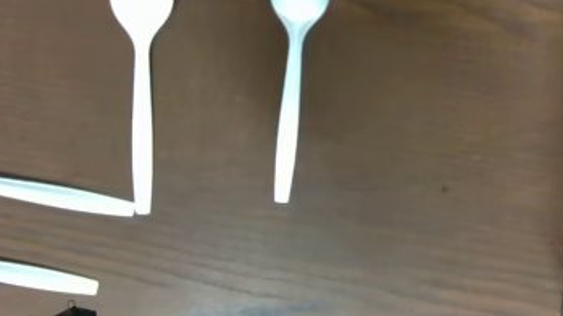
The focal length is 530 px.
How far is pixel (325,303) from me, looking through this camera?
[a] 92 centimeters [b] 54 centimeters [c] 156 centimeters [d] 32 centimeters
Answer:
[d]
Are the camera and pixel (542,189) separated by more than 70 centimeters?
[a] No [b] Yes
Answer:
[a]
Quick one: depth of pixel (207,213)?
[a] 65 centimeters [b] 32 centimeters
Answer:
[b]
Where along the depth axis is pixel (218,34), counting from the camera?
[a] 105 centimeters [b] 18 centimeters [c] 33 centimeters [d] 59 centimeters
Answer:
[c]
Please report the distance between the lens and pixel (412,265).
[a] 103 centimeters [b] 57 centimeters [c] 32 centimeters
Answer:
[c]
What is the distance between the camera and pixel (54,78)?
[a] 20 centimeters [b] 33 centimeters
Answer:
[b]
